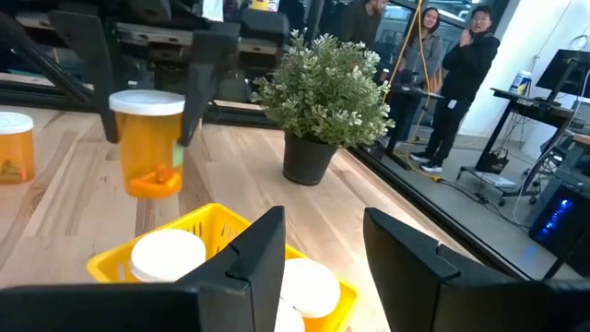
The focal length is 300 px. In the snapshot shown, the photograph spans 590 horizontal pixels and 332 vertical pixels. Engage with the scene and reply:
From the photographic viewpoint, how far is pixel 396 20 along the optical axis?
3.056m

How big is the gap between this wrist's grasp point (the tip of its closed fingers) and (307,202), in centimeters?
32.2

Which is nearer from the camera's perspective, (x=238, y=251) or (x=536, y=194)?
(x=238, y=251)

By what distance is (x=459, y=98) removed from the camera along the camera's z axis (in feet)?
8.715

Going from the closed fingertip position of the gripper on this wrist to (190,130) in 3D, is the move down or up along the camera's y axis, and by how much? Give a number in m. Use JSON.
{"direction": "up", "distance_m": 0.043}

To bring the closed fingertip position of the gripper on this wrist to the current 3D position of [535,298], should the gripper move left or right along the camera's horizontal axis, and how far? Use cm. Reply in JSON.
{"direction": "right", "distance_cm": 1.9}

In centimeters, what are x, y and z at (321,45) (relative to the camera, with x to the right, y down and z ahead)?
(2.7, -15.9, 39.3)

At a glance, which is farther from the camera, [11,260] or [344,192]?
[344,192]

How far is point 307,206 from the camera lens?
42.2cm

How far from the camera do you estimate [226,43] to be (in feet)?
0.652

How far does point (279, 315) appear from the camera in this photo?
6.75 inches

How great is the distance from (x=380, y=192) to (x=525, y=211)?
303.0 centimetres

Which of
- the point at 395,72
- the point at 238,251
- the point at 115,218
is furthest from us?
the point at 395,72

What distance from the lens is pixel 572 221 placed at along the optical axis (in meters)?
2.136

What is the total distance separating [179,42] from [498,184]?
3.393m

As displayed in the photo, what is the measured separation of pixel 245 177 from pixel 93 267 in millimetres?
280

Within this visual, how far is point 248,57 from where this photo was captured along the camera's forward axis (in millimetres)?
234

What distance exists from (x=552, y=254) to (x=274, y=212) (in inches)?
115.47

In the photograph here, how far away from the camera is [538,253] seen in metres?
2.190

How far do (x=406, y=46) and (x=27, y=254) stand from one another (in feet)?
10.403

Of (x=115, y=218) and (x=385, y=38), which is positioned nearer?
(x=115, y=218)

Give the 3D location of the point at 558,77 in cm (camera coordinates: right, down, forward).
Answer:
(222.4, -77.4, 256.3)

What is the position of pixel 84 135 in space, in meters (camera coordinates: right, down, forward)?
(-0.326, -0.047, 0.447)

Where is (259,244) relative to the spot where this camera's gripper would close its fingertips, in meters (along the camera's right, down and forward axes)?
(-0.021, 0.001, -0.034)

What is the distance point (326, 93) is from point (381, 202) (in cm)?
20.3

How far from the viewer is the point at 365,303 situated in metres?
0.285

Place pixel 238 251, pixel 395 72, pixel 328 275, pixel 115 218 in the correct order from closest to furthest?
pixel 238 251
pixel 328 275
pixel 115 218
pixel 395 72
